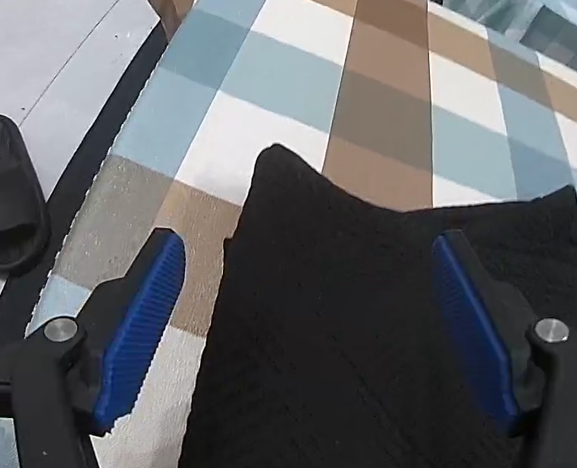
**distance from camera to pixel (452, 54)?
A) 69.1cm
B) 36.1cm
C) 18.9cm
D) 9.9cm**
B) 36.1cm

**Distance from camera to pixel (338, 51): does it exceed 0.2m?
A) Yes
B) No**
A) Yes

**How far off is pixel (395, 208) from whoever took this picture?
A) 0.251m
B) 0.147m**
A) 0.251m

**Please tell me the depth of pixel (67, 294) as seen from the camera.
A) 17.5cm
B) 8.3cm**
A) 17.5cm

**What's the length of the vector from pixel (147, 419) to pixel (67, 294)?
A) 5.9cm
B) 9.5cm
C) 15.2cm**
A) 5.9cm

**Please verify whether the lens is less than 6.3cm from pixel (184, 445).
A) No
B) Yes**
A) No

